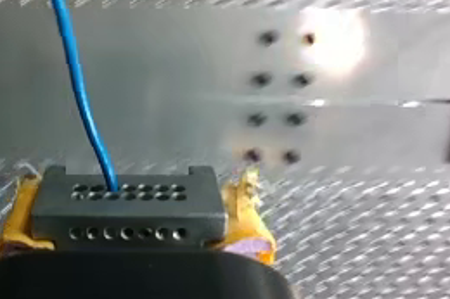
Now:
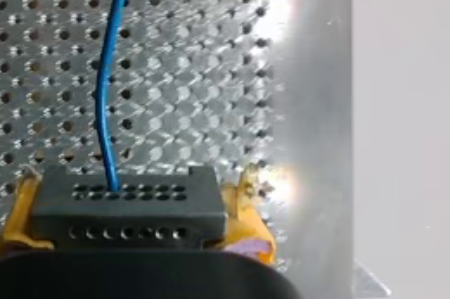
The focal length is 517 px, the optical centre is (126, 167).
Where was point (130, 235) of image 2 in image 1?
moved
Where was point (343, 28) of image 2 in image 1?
out of view
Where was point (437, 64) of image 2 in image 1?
out of view
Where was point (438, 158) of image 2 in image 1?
out of view
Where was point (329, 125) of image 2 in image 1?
out of view
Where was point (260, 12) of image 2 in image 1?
out of view
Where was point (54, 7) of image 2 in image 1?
out of view
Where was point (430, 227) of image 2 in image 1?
out of view
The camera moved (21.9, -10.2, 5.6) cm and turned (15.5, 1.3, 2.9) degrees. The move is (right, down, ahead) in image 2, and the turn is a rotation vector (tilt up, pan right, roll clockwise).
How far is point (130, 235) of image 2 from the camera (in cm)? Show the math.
Match in image 1: it moved, so can't triangulate
Depth by eye ≈ 11.5 cm
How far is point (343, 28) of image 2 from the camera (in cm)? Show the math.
Match in image 1: out of view, so can't triangulate
Depth by eye ≈ 34.6 cm
